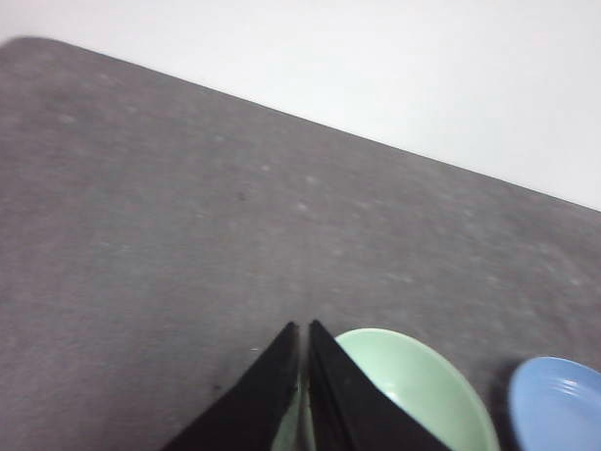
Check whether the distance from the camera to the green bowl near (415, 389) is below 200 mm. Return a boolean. False
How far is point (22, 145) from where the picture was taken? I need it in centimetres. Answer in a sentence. The camera is separated from point (22, 145) by 45.6 cm.
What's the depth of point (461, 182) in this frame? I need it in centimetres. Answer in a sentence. The distance from the camera to point (461, 182) is 78.8 cm.
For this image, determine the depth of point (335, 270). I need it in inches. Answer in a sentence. Point (335, 270) lies at roughly 18.8 in from the camera.
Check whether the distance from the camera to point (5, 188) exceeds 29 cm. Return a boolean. True
